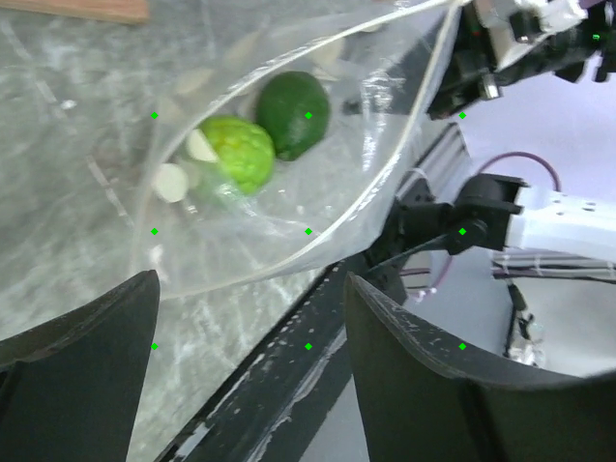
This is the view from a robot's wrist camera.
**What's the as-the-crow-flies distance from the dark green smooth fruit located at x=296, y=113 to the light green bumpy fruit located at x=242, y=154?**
approximately 70 mm

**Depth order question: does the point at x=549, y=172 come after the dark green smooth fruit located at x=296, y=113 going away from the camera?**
yes

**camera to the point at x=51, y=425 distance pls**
approximately 70 mm

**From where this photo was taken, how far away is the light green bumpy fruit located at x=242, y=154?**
approximately 306 mm

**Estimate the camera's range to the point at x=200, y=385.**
approximately 343 mm

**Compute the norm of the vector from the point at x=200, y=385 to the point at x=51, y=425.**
approximately 292 mm

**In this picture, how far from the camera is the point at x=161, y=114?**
approximately 317 mm

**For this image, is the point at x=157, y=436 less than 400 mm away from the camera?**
yes

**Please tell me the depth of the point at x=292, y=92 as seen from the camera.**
approximately 351 mm

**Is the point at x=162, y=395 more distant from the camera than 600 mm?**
no

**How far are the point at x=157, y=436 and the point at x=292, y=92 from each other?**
approximately 296 mm

